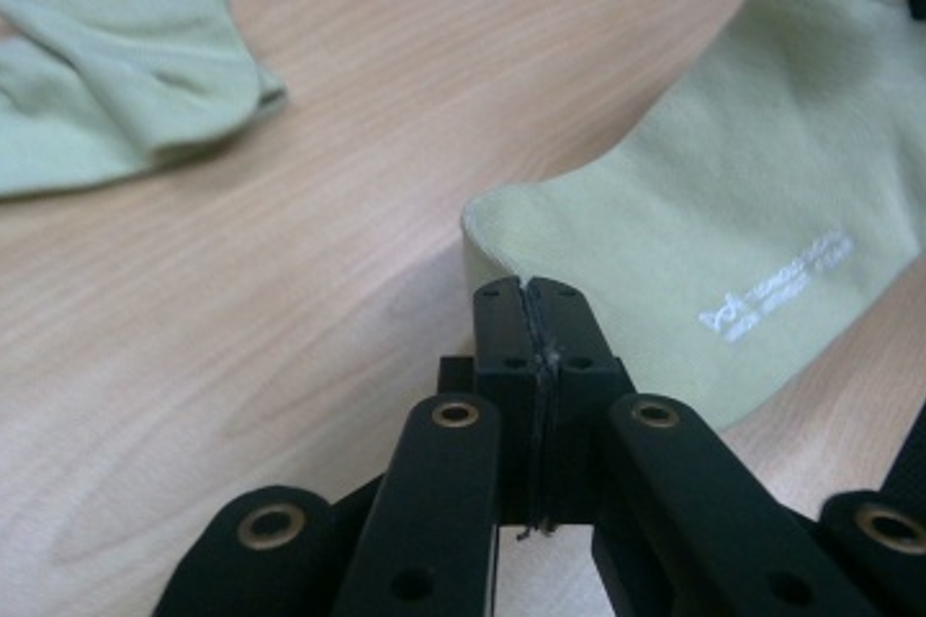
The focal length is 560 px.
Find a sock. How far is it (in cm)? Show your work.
Location: (821, 150)
Endpoints: (690, 69), (864, 309)
Size in the image = sqrt((864 - 690)^2 + (309 - 69)^2) = 296 px
Real size: about 7.8 cm
Depth = focal length * real size / size in the image = 560 * 7.8 / 296 = 14.8 cm
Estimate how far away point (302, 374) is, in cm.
14.1
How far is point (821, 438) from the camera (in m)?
0.157
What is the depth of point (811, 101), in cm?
13.9
